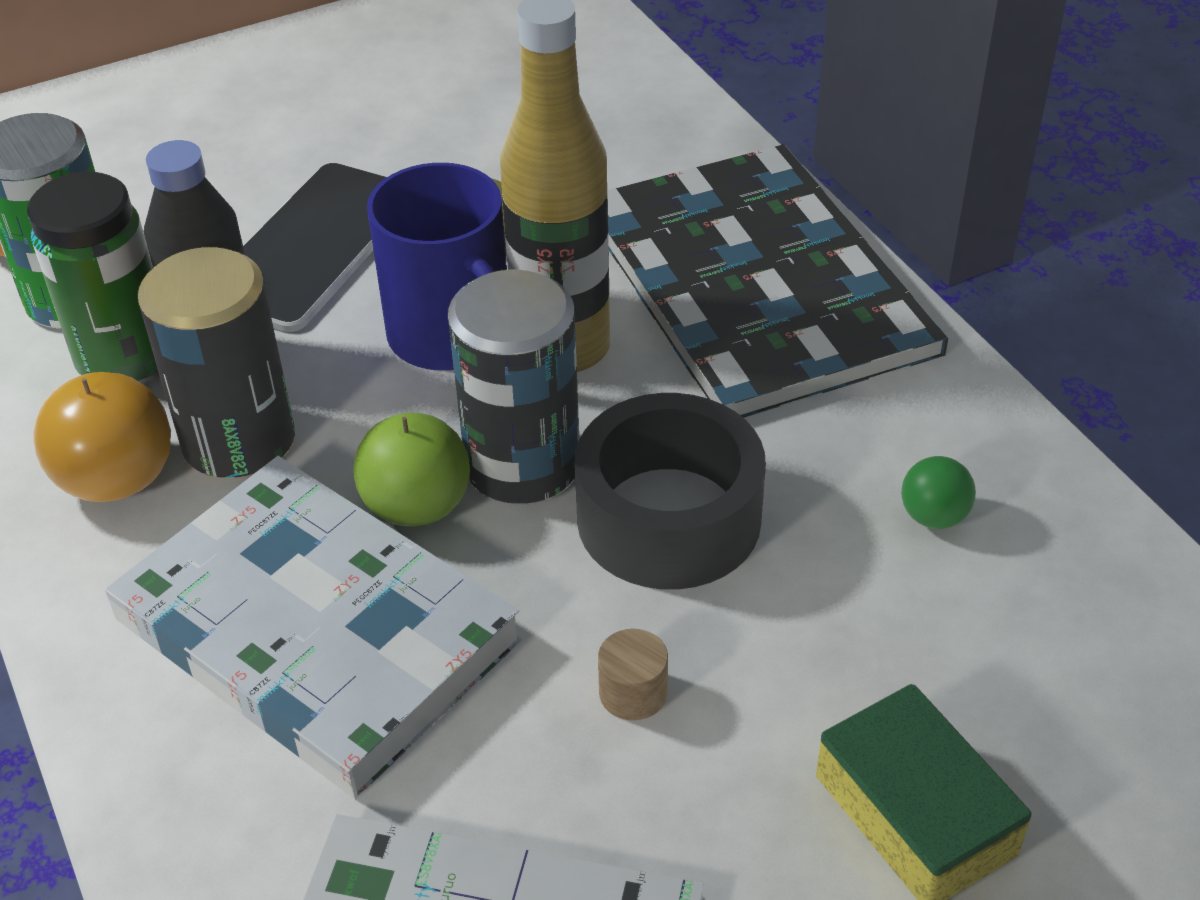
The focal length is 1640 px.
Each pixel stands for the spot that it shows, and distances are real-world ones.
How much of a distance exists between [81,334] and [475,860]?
0.413m

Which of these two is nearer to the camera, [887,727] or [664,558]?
[887,727]

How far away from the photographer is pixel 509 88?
121.1cm

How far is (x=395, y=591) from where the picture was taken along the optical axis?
844mm

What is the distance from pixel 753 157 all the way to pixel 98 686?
56.0 cm

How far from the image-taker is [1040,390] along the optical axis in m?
1.965

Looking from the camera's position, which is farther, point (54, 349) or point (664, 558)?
point (54, 349)

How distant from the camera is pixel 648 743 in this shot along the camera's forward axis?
2.644 feet

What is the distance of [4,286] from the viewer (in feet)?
3.484

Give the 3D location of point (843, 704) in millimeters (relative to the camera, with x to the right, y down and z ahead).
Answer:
(122, 127, 820)

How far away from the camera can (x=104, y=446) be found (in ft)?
2.889

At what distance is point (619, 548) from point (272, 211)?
0.403 metres

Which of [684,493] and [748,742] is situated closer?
[748,742]

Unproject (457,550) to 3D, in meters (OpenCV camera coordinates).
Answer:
(-0.078, 0.055, 0.896)

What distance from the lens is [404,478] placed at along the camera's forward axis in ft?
2.849

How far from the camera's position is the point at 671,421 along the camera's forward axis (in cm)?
90.9

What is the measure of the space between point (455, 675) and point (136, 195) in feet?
1.613
